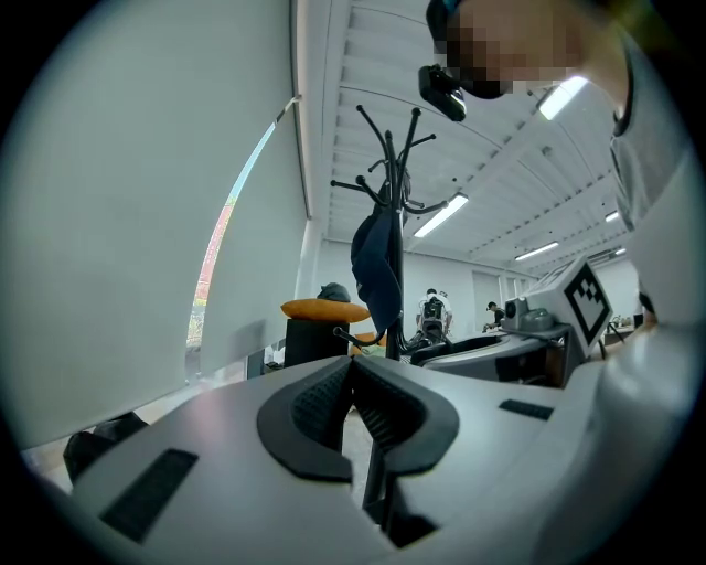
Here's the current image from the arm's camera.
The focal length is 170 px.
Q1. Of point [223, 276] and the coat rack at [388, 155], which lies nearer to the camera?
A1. The coat rack at [388, 155]

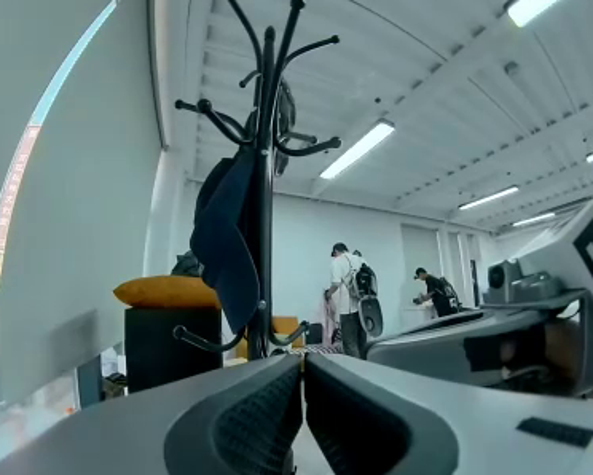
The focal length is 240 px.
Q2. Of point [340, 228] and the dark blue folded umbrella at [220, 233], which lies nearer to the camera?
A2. The dark blue folded umbrella at [220, 233]

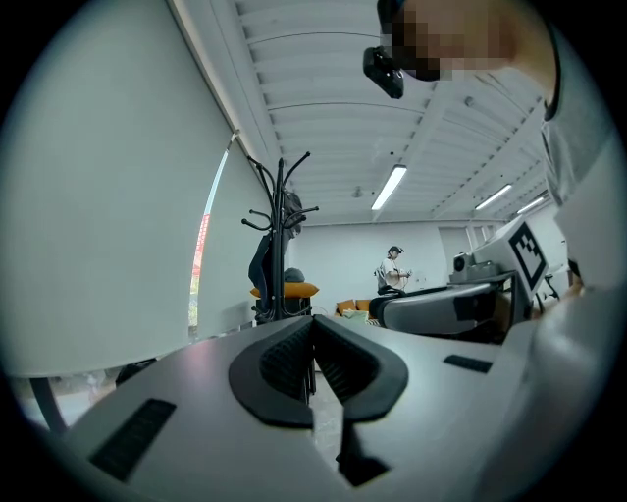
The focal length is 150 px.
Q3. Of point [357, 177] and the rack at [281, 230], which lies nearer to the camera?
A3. The rack at [281, 230]

